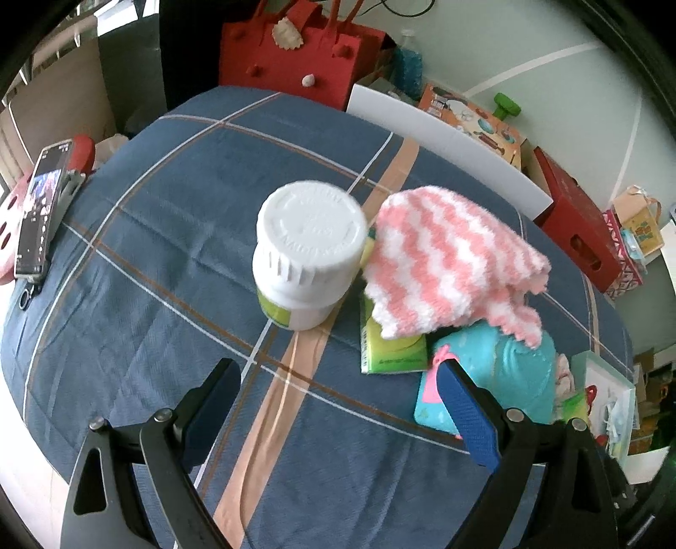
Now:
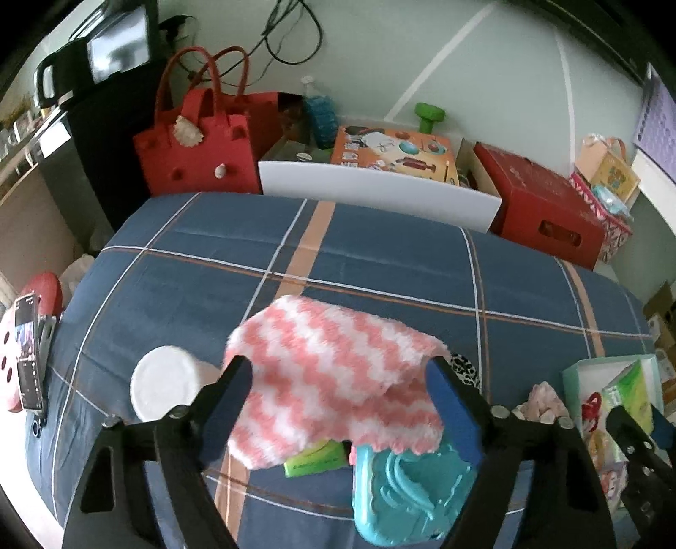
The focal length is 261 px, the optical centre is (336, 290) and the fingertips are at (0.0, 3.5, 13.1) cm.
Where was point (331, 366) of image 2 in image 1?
[493, 245]
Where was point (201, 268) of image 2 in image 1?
[288, 153]
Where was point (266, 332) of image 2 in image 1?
[429, 205]
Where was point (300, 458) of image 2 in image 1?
[390, 351]
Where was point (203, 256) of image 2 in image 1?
[291, 143]
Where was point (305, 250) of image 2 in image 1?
[396, 170]
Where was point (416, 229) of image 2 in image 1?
[484, 193]
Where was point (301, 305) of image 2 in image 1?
[455, 197]
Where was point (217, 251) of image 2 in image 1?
[306, 144]
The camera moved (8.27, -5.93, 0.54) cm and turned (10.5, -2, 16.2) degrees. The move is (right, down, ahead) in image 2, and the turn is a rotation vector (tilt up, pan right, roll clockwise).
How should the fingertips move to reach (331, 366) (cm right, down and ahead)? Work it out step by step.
In image 1: (493, 245)
Lens distortion: too large to triangulate
Depth by eye ≈ 11.5 cm
Right of the camera = (x - centre x) × depth / focal length = (331 - 336) × 11.5 / 261 = -0.2 cm
Down from the camera = (y - centre y) × depth / focal length = (366 - 290) × 11.5 / 261 = 3.3 cm
Offset = (right, down, depth) - fingertips = (-0.2, 3.3, 11.5) - (0.0, 3.5, 13.1) = (-0.2, -0.2, -1.6) cm
Between the fingers? yes
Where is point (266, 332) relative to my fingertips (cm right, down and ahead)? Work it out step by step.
In image 1: (429, 205)
Lens distortion: small
Corrected for the turn = (429, 205) rotated by (-10.5, 2, -16.2) degrees = (414, 232)
Parallax in x = 414 - 266 = 148 px
Pixels from centre = 414 - 336 = 78 px
Depth = (focal length × move right - pixels from centre × move ahead) / parallax = (261 × 8.27 - 78 × 0.54) / 148 = (2158.47 - 42.12) / 148 = 2116.35 / 148 = 14.3 cm
Right of the camera ≈ -4.0 cm
Down from the camera ≈ 2.4 cm
Offset = (right, down, depth) - fingertips = (-4.0, 2.4, 14.3) - (0.0, 3.5, 13.1) = (-4.0, -1.1, 1.2) cm
Between the fingers? no
